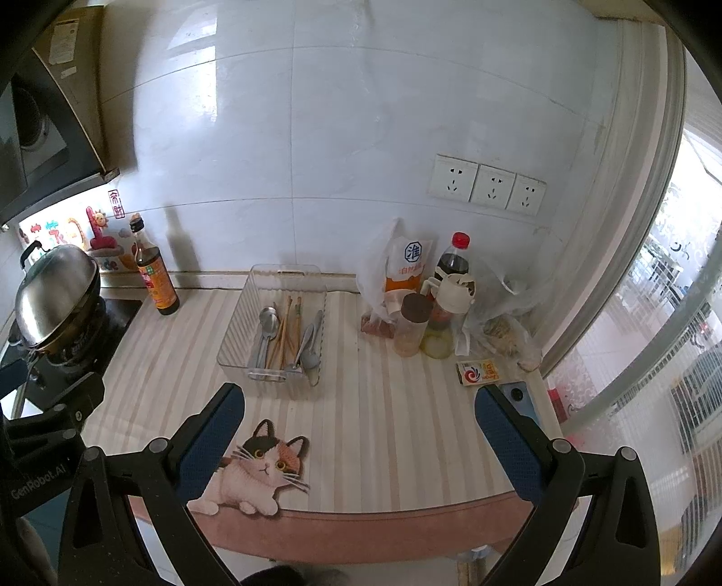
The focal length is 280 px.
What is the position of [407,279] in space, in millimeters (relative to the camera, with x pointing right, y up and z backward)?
(98, 61, -569)

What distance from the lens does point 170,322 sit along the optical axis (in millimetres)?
555

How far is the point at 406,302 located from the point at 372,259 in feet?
0.366

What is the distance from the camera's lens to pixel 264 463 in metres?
0.373

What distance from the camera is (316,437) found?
1.382 feet

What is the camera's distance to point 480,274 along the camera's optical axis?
0.544 meters

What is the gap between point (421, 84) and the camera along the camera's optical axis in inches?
13.86

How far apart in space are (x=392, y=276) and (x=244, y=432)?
401mm

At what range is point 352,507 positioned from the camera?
336 mm

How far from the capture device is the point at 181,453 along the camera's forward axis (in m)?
0.062

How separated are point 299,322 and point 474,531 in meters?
0.522

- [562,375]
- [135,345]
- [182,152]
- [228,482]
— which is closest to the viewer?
[228,482]

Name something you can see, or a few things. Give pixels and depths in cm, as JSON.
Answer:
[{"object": "spoons", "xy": [267, 329], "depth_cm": 56.9}]

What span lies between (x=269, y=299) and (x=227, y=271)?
134 mm

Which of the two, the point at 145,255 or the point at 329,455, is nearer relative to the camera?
the point at 329,455

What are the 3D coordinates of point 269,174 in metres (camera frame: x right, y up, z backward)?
(-0.174, 0.258, -0.469)

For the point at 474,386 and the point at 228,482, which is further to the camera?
the point at 474,386

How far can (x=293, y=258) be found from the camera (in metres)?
0.615
